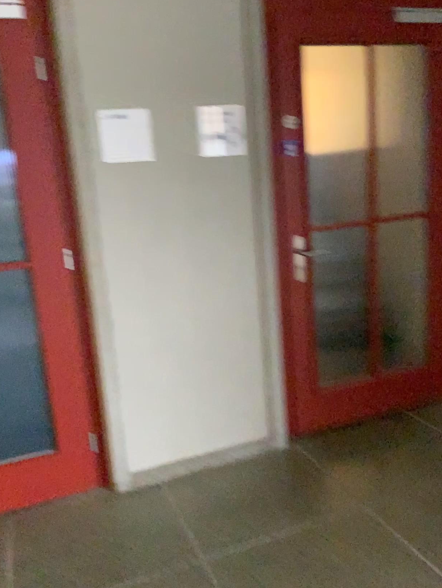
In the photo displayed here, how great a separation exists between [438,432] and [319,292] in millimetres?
958

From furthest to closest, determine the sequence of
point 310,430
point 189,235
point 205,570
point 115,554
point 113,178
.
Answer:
point 310,430 → point 189,235 → point 113,178 → point 115,554 → point 205,570

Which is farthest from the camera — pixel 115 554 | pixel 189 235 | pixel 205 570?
pixel 189 235

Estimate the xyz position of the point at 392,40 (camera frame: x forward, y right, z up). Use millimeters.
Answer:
(2872, 866, 1283)

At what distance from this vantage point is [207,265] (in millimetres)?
2693

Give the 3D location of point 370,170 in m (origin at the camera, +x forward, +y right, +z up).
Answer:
(3.42, 0.90, 0.74)

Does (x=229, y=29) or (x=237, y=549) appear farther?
(x=229, y=29)

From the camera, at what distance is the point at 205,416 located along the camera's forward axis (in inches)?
112

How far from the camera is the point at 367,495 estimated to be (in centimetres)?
248

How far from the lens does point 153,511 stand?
97.6 inches

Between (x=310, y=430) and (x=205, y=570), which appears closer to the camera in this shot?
(x=205, y=570)

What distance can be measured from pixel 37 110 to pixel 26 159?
21 centimetres

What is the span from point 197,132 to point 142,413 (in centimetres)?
133

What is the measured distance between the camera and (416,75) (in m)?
3.20

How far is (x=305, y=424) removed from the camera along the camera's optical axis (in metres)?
3.10

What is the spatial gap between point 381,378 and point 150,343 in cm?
139

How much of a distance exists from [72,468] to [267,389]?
1013mm

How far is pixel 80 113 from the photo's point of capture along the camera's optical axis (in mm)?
2368

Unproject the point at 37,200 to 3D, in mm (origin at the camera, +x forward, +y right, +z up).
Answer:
(2422, -774, 396)

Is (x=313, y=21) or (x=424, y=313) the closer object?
(x=313, y=21)

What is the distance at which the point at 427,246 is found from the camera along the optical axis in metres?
3.16

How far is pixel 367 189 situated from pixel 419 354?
1021mm

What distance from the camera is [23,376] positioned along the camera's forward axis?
2.51 m
